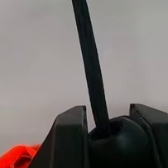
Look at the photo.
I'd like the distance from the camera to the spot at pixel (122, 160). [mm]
It's roughly 73 mm from the lens.
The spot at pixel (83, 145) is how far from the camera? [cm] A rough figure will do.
The spot at pixel (83, 145) sits about 7 cm away.
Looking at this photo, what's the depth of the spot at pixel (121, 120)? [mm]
Somewhere near 82 mm.
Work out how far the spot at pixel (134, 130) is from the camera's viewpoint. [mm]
Somewhere near 78 mm.
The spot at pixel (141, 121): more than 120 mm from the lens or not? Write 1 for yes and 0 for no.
0
